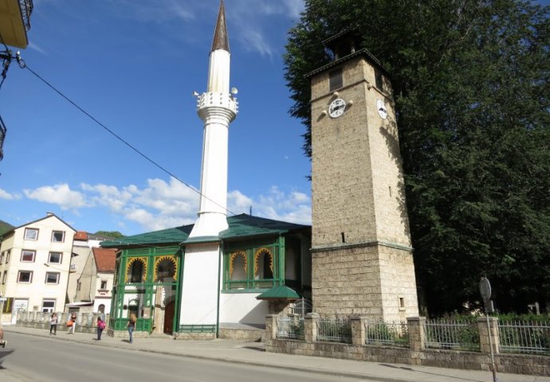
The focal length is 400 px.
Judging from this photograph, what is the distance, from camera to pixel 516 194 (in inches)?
703

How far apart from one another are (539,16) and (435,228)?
1340cm

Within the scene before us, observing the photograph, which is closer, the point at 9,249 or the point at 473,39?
the point at 473,39

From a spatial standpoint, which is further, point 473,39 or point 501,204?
point 473,39

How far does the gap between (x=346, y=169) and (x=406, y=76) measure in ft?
21.4

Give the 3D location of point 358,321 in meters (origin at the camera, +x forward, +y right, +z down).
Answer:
(14.41, 2.97, 4.68)

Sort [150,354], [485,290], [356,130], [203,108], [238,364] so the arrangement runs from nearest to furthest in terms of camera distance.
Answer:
[485,290] < [238,364] < [150,354] < [356,130] < [203,108]

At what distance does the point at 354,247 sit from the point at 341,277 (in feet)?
4.76

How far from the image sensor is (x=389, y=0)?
21375mm

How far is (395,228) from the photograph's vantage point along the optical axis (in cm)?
1927

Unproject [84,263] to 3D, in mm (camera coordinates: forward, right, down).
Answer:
(49000, -23083, 8856)

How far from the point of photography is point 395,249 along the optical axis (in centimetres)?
1862

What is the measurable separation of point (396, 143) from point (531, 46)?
30.0ft

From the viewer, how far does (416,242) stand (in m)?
20.1

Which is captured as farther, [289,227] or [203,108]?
[203,108]

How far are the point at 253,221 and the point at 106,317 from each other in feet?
53.4

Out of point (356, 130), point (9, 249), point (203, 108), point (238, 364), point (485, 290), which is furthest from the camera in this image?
point (9, 249)

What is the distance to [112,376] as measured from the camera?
10.5m

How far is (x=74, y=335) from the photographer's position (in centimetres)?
2636

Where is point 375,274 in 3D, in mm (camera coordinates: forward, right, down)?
(17125, 4279, 3535)

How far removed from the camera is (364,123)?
1944cm

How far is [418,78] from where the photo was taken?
20906mm

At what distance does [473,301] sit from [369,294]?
804cm
